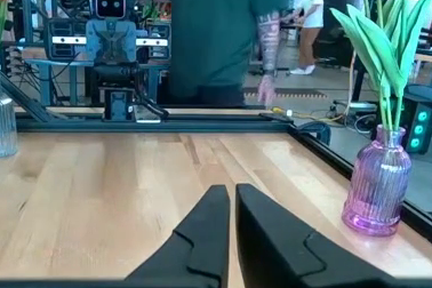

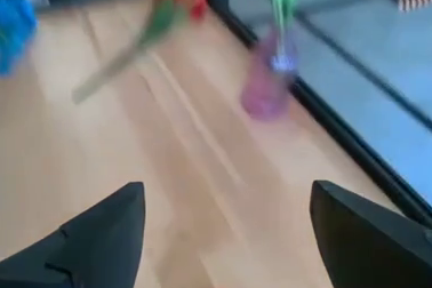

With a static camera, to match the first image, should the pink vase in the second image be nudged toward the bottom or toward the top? Toward the bottom.
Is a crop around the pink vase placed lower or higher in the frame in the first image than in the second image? Lower.
